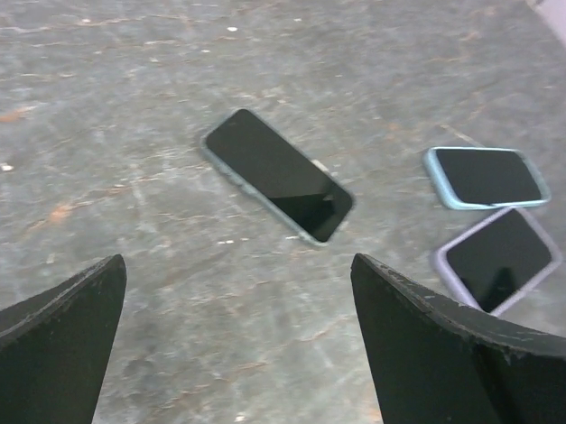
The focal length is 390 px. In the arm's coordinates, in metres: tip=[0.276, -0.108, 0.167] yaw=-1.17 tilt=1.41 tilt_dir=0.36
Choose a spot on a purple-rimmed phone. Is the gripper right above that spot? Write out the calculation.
Purple-rimmed phone: pixel (496, 261)
Going straight down, the gripper lands at: (183, 346)
Gap right in the picture ≈ 0.305 m
Gap up in the picture ≈ 0.095 m
Picture right, in the arm's axes = (cos(yaw), sin(yaw)) = (cos(-1.17), sin(-1.17)) = (0.390, -0.921)
Picture up, in the arm's axes = (-sin(yaw), cos(yaw)) = (0.921, 0.390)
Move = gap right × picture right + gap up × picture up = 0.305 × (0.390, -0.921) + 0.095 × (0.921, 0.390) = (0.206, -0.244) m
Goal = tip + move = (0.276, -0.108) + (0.206, -0.244) = (0.482, -0.352) m
Distance to move = √(0.206² + (-0.244)²) = 0.319 m
Lined up (within 0.02 m)? 0.319 ≥ 0.02, so no
